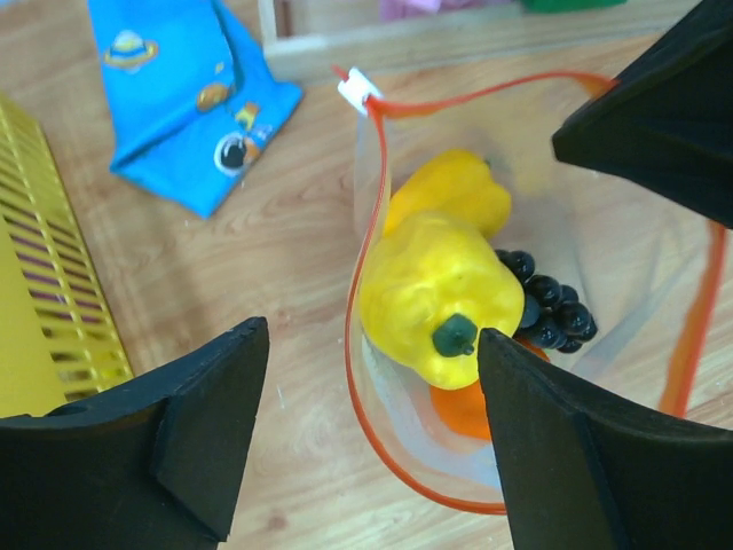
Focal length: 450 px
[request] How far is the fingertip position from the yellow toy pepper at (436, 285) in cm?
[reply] 5.0
